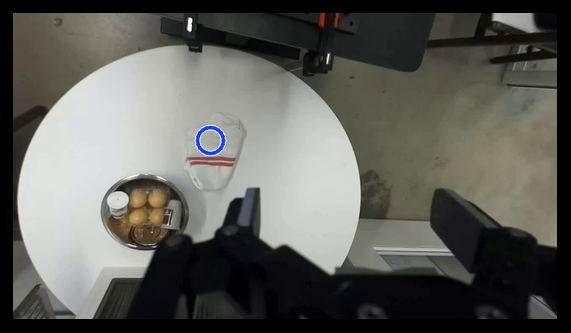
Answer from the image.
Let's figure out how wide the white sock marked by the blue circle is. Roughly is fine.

approximately 13 cm

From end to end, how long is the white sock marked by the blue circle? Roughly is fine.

approximately 20 cm

